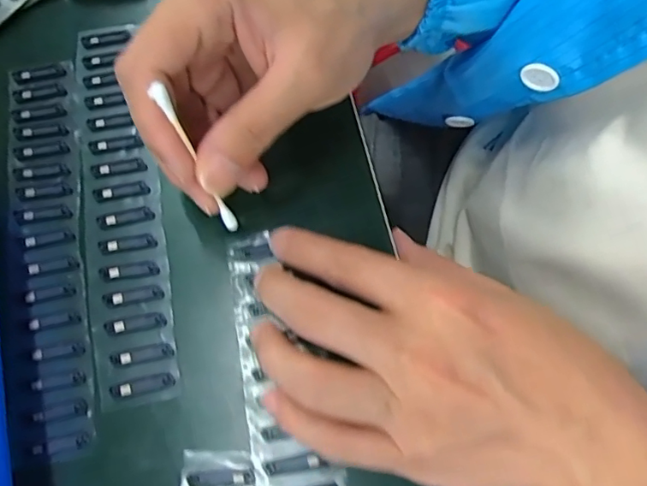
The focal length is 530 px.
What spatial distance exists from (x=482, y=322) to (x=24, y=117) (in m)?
0.247

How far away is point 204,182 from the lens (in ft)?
0.691

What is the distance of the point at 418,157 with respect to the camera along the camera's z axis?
467 millimetres

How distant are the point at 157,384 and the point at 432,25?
0.225m

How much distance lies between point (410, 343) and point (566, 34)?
0.176 metres

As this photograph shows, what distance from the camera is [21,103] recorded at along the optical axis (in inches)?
10.86

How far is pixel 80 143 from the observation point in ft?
0.881

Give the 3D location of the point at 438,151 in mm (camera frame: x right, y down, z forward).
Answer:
(99, -79, 455)

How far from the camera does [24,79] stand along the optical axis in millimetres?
280

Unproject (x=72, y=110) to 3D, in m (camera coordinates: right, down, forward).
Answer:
(-0.131, -0.069, 0.275)

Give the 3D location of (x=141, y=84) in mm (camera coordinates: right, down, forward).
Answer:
(-66, -57, 190)

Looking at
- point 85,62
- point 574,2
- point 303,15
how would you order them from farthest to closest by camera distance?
point 85,62 → point 574,2 → point 303,15

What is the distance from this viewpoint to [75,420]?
22.6 cm

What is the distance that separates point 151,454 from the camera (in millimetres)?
221

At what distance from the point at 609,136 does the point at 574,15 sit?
0.061 meters

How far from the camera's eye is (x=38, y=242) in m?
0.252

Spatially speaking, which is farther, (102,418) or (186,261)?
(186,261)

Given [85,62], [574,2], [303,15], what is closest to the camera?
[303,15]

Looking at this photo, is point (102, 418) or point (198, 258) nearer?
point (102, 418)

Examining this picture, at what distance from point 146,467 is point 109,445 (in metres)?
0.019

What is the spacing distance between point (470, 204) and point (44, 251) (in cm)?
27.1

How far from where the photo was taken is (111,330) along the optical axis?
0.238 m

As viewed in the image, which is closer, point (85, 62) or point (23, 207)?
point (23, 207)
